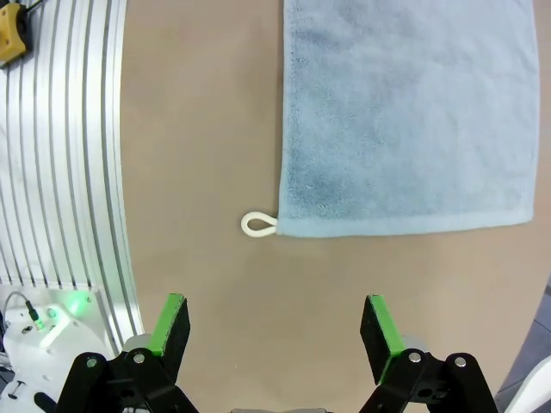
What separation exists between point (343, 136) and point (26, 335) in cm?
53.2

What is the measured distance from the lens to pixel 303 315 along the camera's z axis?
30.5 centimetres

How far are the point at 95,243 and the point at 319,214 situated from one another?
325 millimetres

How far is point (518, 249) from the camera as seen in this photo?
1.083 ft

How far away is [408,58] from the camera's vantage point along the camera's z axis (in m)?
0.247

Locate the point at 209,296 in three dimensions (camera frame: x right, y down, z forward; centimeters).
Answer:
(-6.4, 7.9, 28.7)

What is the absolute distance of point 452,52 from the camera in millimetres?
249

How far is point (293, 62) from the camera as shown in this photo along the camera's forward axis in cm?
23.9

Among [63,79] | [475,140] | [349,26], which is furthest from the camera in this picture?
[63,79]

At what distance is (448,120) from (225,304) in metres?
0.285

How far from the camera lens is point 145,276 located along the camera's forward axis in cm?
27.3

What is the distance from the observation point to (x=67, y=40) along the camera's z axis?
1.021 ft

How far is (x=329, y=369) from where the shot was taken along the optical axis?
1.093 ft

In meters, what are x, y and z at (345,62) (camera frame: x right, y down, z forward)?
(0.059, -0.130, 0.244)

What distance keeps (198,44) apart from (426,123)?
0.716 feet

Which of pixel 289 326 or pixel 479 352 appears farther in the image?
pixel 479 352

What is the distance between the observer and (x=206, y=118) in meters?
0.243

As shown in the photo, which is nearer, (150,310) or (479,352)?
(150,310)

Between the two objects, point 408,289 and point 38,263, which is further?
point 38,263

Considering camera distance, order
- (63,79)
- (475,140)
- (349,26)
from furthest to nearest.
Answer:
(63,79)
(475,140)
(349,26)

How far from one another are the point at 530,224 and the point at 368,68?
1.020 feet

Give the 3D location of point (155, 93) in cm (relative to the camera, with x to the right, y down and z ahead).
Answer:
(-10.0, -9.9, 23.1)

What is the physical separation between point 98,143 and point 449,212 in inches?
17.05
